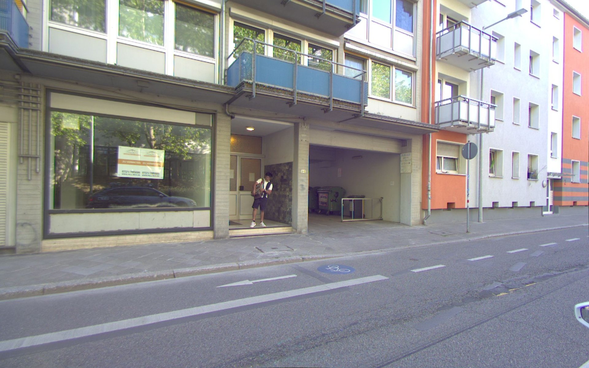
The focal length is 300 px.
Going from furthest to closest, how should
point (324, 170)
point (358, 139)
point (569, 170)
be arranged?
1. point (569, 170)
2. point (324, 170)
3. point (358, 139)

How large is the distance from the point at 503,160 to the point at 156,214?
16235 millimetres

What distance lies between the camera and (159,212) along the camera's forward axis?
756 centimetres

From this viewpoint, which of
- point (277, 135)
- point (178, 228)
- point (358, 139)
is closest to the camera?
point (178, 228)

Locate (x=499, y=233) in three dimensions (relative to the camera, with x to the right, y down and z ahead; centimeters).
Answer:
(720, 163, 1073)

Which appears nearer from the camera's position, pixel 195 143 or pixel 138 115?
pixel 138 115

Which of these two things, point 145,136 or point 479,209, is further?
point 479,209

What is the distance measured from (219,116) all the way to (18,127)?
13.6 feet

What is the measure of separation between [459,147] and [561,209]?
45.7ft

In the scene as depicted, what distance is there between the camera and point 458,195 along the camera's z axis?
13.5m

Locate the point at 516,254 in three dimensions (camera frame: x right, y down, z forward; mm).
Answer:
(5385, 1594, 7401)

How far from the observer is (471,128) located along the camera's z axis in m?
13.0

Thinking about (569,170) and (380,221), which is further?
(569,170)

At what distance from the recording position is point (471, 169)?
14.0 metres

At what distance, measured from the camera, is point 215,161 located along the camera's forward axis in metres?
8.15

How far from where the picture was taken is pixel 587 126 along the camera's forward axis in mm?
21186

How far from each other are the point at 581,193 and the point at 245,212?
23.4m

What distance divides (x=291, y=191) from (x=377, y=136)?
457 cm

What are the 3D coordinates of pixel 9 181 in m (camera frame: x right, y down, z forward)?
(-5.82, -0.10, 6.13)

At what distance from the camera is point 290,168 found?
9.58m

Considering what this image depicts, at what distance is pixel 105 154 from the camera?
1706 cm

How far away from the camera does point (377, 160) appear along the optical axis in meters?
13.9

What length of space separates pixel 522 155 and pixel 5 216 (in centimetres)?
2098
